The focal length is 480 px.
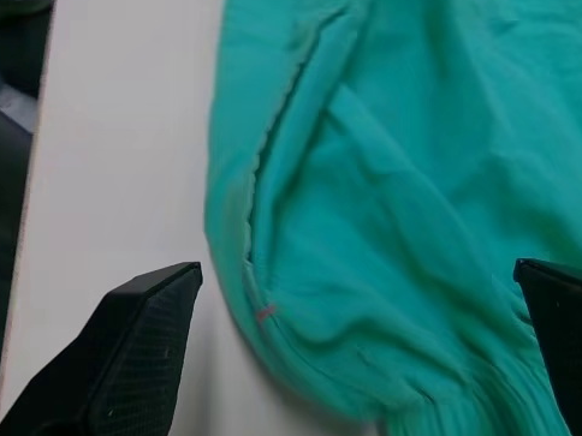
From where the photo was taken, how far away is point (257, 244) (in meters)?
0.127

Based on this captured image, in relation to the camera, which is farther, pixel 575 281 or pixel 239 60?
pixel 239 60

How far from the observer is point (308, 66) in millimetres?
150

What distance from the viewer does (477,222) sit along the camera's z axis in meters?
0.143

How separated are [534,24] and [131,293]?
0.637 ft

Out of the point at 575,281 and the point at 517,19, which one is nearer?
the point at 575,281

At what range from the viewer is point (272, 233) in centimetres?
13.2

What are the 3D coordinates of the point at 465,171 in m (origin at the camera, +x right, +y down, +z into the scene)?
(0.056, -0.015, 0.149)

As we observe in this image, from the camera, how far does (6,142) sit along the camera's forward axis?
318 millimetres

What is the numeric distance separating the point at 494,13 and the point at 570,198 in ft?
0.293

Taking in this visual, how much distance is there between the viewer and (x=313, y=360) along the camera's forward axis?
0.396ft

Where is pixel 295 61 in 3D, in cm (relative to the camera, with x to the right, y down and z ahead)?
(0.2, -4.9, 15.1)

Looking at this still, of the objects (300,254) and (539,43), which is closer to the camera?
(300,254)

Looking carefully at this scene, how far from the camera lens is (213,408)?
0.432 ft

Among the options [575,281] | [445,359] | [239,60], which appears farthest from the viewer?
[239,60]

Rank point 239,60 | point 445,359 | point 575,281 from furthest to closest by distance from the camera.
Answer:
1. point 239,60
2. point 445,359
3. point 575,281

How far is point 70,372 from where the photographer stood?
0.206 feet

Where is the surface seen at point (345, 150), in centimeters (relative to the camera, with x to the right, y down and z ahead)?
(1.7, -2.0, 14.3)

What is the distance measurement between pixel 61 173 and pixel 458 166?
0.126 metres

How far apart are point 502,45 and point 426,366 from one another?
13.0 centimetres

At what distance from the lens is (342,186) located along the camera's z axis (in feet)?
0.464

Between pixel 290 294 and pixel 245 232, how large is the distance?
21mm

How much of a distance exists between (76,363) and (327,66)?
0.118 meters
